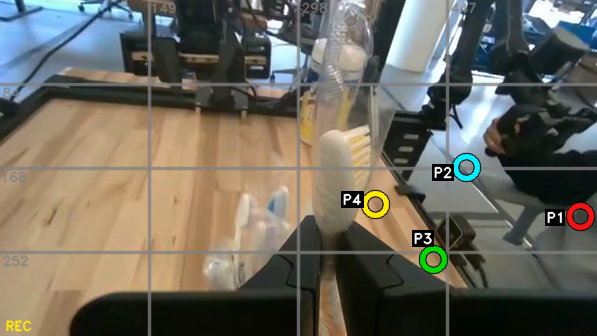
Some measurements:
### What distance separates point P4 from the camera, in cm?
It's about 55.3 centimeters away.

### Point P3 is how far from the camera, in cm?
It's about 46.9 centimeters away.

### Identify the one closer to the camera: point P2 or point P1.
Point P1 is the nearer one.

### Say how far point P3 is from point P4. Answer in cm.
About 13.3 centimeters apart.

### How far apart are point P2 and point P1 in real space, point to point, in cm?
I'd say 211.2 centimeters.

